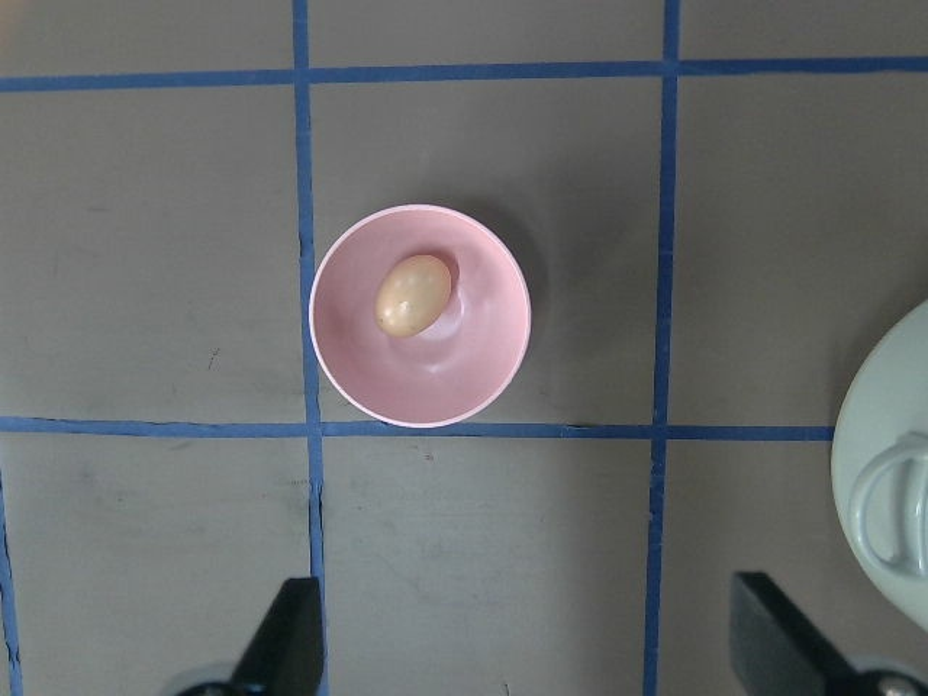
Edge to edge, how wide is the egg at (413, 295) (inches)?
Roughly 2.3 inches.
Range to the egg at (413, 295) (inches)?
Roughly 16.7 inches.
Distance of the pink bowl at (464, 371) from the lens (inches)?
Roughly 17.4 inches.
